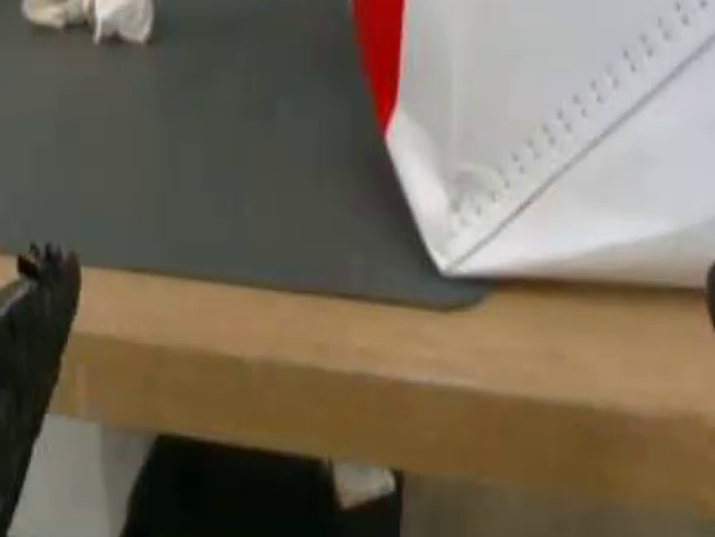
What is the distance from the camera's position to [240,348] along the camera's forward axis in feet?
0.677

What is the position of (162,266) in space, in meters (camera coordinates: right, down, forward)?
(-0.061, -0.001, 0.231)

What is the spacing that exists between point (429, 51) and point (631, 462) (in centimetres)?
10.3

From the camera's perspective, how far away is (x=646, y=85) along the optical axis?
0.209m

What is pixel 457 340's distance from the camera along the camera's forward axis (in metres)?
0.214

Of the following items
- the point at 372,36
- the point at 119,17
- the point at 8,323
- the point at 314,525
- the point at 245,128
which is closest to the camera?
the point at 8,323

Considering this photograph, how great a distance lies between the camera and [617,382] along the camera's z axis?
8.06 inches

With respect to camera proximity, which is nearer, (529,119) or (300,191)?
(529,119)

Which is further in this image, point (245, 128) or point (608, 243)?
point (245, 128)

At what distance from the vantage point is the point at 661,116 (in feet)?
0.693

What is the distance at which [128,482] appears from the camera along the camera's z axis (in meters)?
1.177

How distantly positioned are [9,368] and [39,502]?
1.179 meters

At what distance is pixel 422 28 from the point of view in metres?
0.224

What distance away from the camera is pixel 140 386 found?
0.684ft

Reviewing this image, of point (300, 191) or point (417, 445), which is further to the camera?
point (300, 191)

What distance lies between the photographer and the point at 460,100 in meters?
0.217

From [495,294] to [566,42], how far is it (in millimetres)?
60

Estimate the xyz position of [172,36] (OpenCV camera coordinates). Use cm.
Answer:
(-10.9, -10.4, 44.0)

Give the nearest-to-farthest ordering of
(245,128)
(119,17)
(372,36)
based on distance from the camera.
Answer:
(372,36)
(245,128)
(119,17)

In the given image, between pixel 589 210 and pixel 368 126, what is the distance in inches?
5.41

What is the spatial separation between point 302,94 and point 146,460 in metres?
0.964

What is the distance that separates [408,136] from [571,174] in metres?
0.051

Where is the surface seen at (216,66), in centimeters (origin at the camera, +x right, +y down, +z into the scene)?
(-7.6, -8.2, 40.0)
